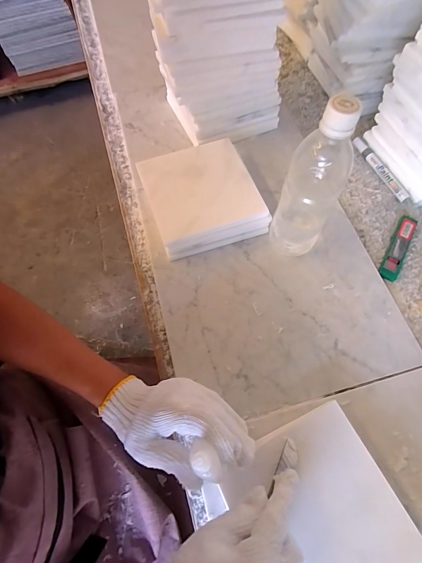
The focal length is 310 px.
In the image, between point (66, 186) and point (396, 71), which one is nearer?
point (396, 71)

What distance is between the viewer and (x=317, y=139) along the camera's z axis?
0.974 feet

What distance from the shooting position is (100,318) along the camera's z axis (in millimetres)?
1249

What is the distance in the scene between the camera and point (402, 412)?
0.35 m

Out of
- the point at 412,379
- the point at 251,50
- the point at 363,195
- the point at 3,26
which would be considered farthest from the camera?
the point at 3,26

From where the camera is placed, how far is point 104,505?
39.2 cm

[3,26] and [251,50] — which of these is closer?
[251,50]

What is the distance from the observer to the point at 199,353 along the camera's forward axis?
0.38m

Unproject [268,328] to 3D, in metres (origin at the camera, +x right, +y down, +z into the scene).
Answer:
(0.074, 0.061, 0.393)

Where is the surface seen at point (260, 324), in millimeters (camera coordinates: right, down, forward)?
(65, 56, 395)

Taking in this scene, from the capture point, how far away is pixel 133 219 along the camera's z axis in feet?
1.59

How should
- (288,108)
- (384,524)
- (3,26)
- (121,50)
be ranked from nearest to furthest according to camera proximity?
1. (384,524)
2. (288,108)
3. (121,50)
4. (3,26)

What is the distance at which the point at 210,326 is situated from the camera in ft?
1.30

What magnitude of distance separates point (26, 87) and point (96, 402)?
2.11 metres

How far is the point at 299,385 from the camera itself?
36.5cm

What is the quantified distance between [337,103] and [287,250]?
19.5 centimetres

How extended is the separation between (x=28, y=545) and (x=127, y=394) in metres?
0.15

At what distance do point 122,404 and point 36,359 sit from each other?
10.2cm

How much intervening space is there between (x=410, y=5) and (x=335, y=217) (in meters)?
0.31

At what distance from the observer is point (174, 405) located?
0.959ft

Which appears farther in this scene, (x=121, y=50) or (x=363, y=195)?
(x=121, y=50)

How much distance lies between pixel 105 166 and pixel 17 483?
1587mm

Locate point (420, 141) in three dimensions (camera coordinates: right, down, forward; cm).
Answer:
(30.1, -20.1, 44.4)
